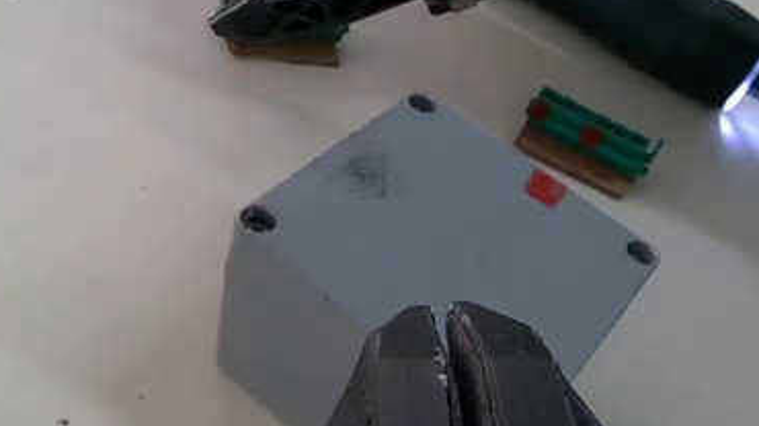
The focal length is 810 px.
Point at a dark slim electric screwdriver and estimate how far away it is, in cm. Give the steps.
Pixel: (651, 7)
Edges: (692, 97), (741, 10)
Size in pixels = √((741 − 692)² + (97 − 10)²) = 100 px
Physical size ≈ 3.9 cm
Depth = focal length × physical size / size in pixels = 810 × 3.9 / 100 = 31.6 cm
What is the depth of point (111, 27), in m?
0.290
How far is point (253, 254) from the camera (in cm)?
17.7
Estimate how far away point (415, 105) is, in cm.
21.3
